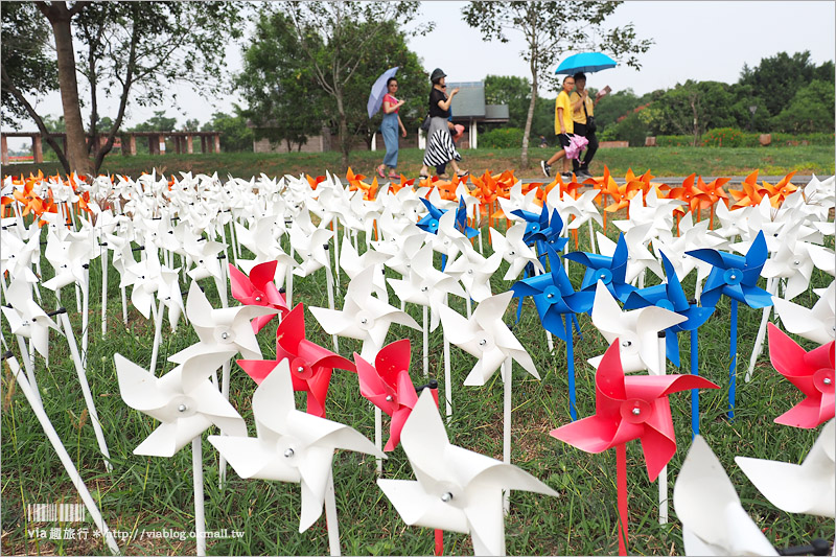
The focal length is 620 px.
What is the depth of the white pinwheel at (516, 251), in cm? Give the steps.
Opposite edges: (492, 227), (510, 281)
Actual size ≈ 26.1 cm
Size in pixels = √((510 − 492)² + (281 − 227)²) = 57 px
Depth = focal length × actual size / size in pixels = 620 × 26.1 / 57 = 283.9 cm
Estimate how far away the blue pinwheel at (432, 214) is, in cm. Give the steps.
Opposite edges: (432, 203), (422, 230)
Actual size ≈ 18.2 cm
Size in pixels = √((432 − 422)² + (230 − 203)²) = 29 px
Depth = focal length × actual size / size in pixels = 620 × 18.2 / 29 = 389.1 cm
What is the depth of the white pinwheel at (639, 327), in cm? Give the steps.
Opposite edges: (597, 283), (685, 320)
Actual size ≈ 27.5 cm
Size in pixels = √((685 − 597)² + (320 − 283)²) = 95 px
Depth = focal length × actual size / size in pixels = 620 × 27.5 / 95 = 179.5 cm
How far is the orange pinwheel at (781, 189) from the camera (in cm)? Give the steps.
Opposite edges: (761, 185), (795, 173)
Actual size ≈ 24.3 cm
Size in pixels = √((795 − 761)² + (185 − 173)²) = 36 px
Depth = focal length × actual size / size in pixels = 620 × 24.3 / 36 = 418.5 cm
